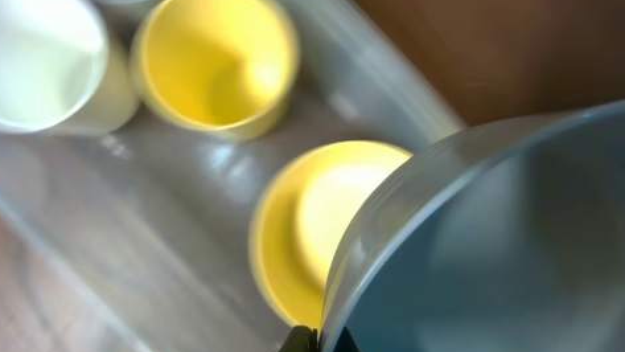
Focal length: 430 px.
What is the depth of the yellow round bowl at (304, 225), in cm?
28.3
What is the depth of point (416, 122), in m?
0.311
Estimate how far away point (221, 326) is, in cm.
30.7
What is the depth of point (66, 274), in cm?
30.3
